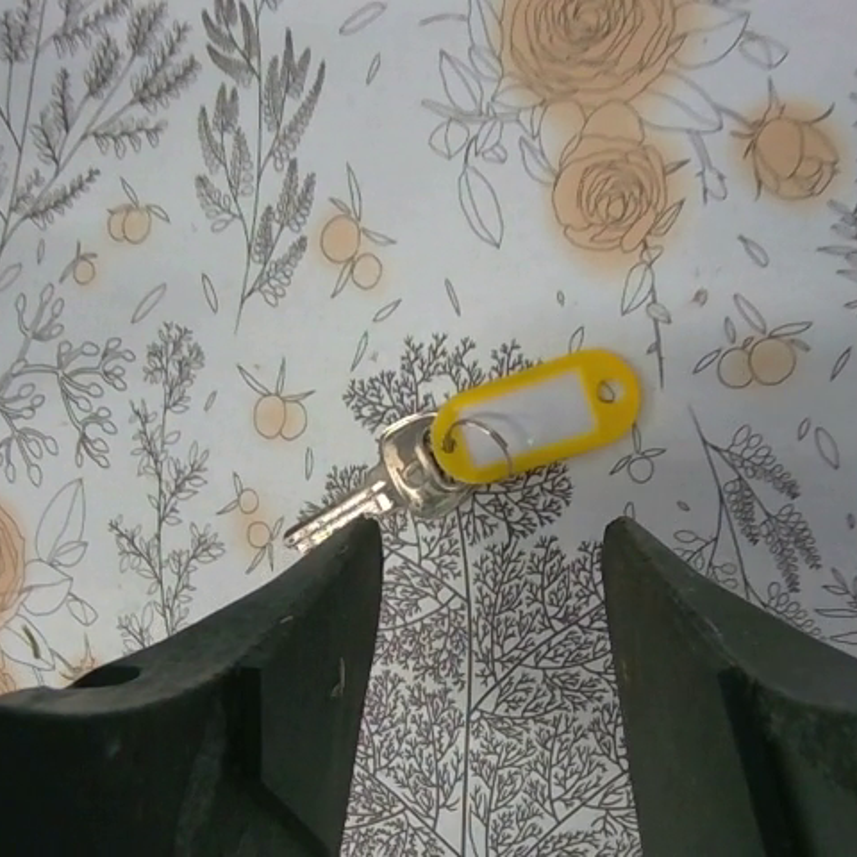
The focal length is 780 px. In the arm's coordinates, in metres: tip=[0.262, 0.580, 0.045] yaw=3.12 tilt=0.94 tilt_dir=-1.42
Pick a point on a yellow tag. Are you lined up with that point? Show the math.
Yellow tag: at (557, 409)
Going straight down, the gripper lands at: (523, 521)
Gap right in the image ≈ 0.008 m
Gap up in the image ≈ 0.026 m
Image right, in the arm's axes = (cos(yaw), sin(yaw)) = (cos(3.12), sin(3.12)) = (-1.000, 0.022)
Image up, in the arm's axes = (-sin(yaw), cos(yaw)) = (-0.022, -1.000)
Move = gap right × image right + gap up × image up = 0.008 × (-1.000, 0.022) + 0.026 × (-0.022, -1.000) = (-0.009, -0.026) m
New position = tip + move = (0.262, 0.580) + (-0.009, -0.026) = (0.253, 0.554) m
Distance to move = √((-0.009)² + (-0.026)²) = 0.028 m
Lined up (within 0.02 m)? 0.028 ≥ 0.02, so no
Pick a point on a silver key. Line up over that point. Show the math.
Silver key: at (406, 486)
Going straight down, the gripper lands at: (523, 521)
Gap right in the image ≈ -0.029 m
Gap up in the image ≈ 0.008 m
Image right, in the arm's axes = (cos(yaw), sin(yaw)) = (cos(3.12), sin(3.12)) = (-1.000, 0.022)
Image up, in the arm's axes = (-sin(yaw), cos(yaw)) = (-0.022, -1.000)
Move = gap right × image right + gap up × image up = -0.029 × (-1.000, 0.022) + 0.008 × (-0.022, -1.000) = (0.029, -0.009) m
New position = tip + move = (0.262, 0.580) + (0.029, -0.009) = (0.291, 0.571) m
Distance to move = √(0.029² + (-0.009)²) = 0.030 m
Lined up to begin with (within 0.02 m)? 0.030 ≥ 0.02, so no
